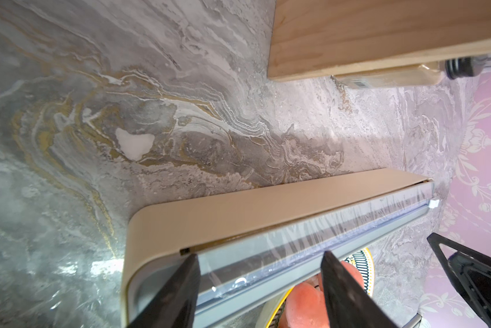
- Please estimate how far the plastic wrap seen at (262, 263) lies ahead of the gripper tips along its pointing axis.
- The plastic wrap is 1.3 centimetres ahead.
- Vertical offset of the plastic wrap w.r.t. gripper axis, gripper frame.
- That's 2.0 centimetres down, gripper frame.
